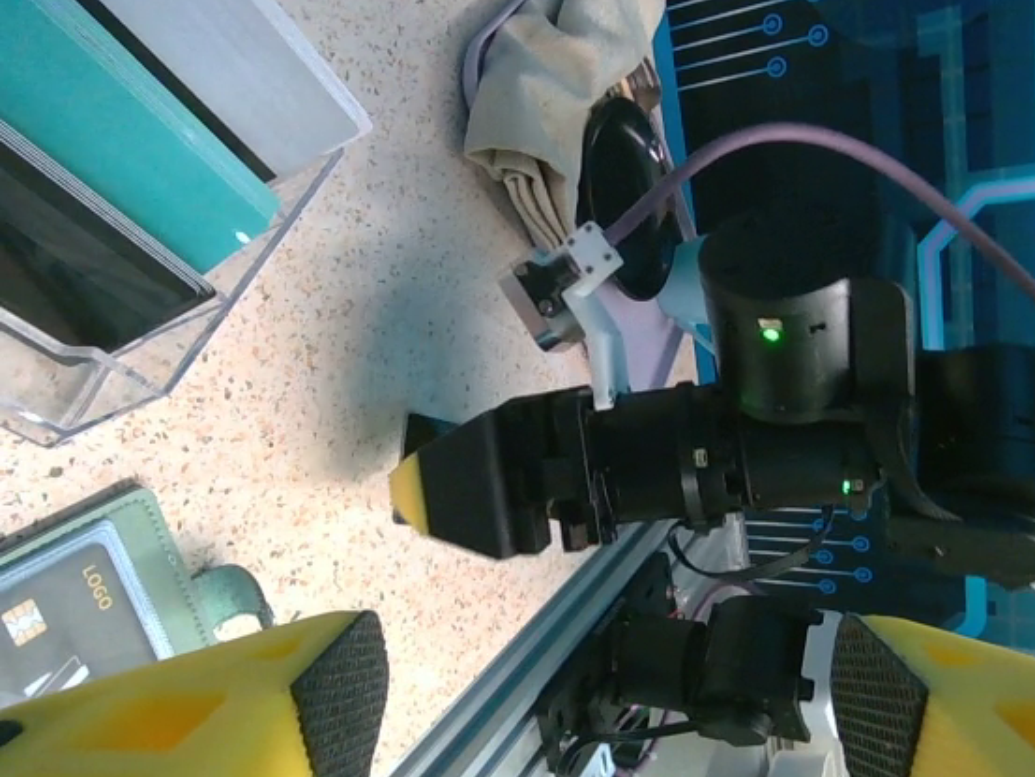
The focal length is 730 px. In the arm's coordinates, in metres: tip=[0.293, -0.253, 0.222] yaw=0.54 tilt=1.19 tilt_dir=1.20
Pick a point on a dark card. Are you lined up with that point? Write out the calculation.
Dark card: at (73, 263)
Where the gripper would land if lowered straight down: left of the image
Gap right in the image ≈ 0.013 m
Gap up in the image ≈ 0.078 m
Image right, in the arm's axes = (cos(yaw), sin(yaw)) = (cos(0.54), sin(0.54)) = (0.858, 0.514)
Image up, in the arm's axes = (-sin(yaw), cos(yaw)) = (-0.514, 0.858)
Move = gap right × image right + gap up × image up = 0.013 × (0.858, 0.514) + 0.078 × (-0.514, 0.858) = (-0.029, 0.074) m
Goal = tip + move = (0.293, -0.253) + (-0.029, 0.074) = (0.264, -0.179) m
Distance to move = √((-0.029)² + 0.074²) = 0.079 m
Lined up (within 0.02 m)? 0.079 ≥ 0.02, so no
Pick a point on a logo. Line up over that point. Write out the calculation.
Logo: at (98, 588)
Where the gripper would land if lowered straight down: left of the image
Gap right in the image ≈ 0.046 m
Gap up in the image ≈ -0.015 m
Image right, in the arm's axes = (cos(yaw), sin(yaw)) = (cos(0.54), sin(0.54)) = (0.858, 0.514)
Image up, in the arm's axes = (-sin(yaw), cos(yaw)) = (-0.514, 0.858)
Move = gap right × image right + gap up × image up = 0.046 × (0.858, 0.514) + (-0.015) × (-0.514, 0.858) = (0.047, 0.011) m
Goal = tip + move = (0.293, -0.253) + (0.047, 0.011) = (0.340, -0.242) m
Distance to move = √(0.047² + 0.011²) = 0.048 m
Lined up before the move (within 0.02 m)? 0.048 ≥ 0.02, so no
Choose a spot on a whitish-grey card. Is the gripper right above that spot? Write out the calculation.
Whitish-grey card: at (206, 27)
Where the gripper would land if lowered straight down: left of the image
Gap right in the image ≈ 0.028 m
Gap up in the image ≈ 0.146 m
Image right, in the arm's axes = (cos(yaw), sin(yaw)) = (cos(0.54), sin(0.54)) = (0.858, 0.514)
Image up, in the arm's axes = (-sin(yaw), cos(yaw)) = (-0.514, 0.858)
Move = gap right × image right + gap up × image up = 0.028 × (0.858, 0.514) + 0.146 × (-0.514, 0.858) = (-0.051, 0.140) m
Goal = tip + move = (0.293, -0.253) + (-0.051, 0.140) = (0.242, -0.113) m
Distance to move = √((-0.051)² + 0.140²) = 0.149 m
Lined up (within 0.02 m)? 0.149 ≥ 0.02, so no
